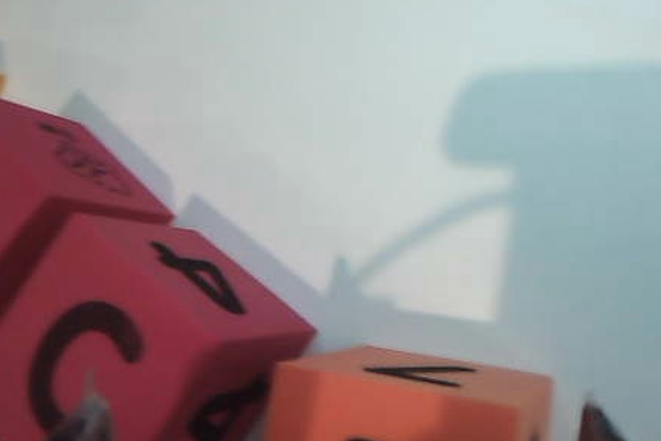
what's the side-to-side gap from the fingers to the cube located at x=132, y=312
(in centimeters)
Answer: 5.3 left
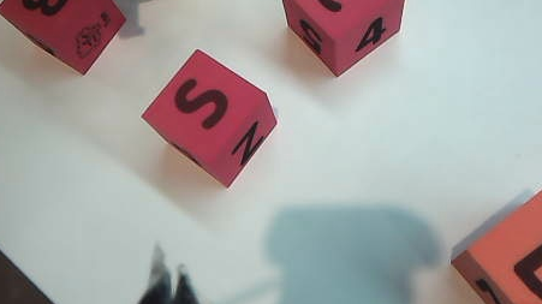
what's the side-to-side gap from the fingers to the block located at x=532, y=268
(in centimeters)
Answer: 13.9 right
